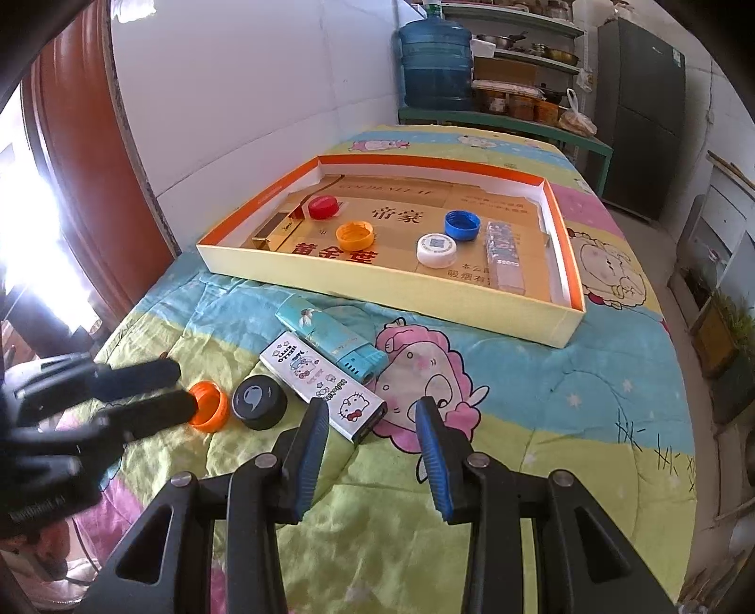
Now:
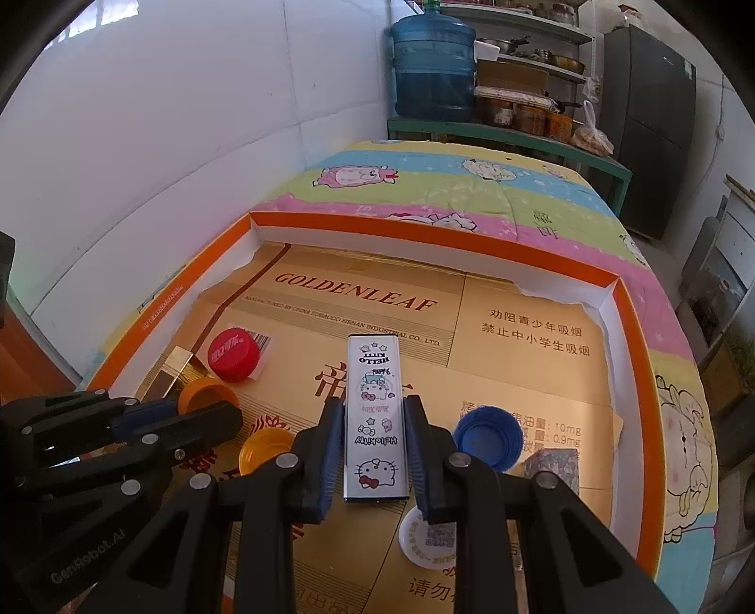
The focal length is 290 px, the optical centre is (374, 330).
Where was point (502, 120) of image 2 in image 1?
[496, 108]
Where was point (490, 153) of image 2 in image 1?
[481, 132]
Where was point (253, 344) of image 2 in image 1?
[336, 201]
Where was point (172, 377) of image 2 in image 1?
[288, 213]
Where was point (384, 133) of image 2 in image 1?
[396, 120]
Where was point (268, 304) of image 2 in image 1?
[338, 193]
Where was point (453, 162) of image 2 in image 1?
[451, 137]
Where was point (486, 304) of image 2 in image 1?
[463, 193]
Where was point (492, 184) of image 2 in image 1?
[478, 149]
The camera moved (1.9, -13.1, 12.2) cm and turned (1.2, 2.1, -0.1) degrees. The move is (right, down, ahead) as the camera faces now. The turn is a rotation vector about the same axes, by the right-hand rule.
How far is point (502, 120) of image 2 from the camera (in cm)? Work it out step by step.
In image 1: (496, 108)
Lens distortion: too large to triangulate
Depth ~ 66.7 cm
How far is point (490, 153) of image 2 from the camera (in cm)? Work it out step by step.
In image 1: (481, 132)
Lens distortion: too large to triangulate
Depth ~ 45.9 cm
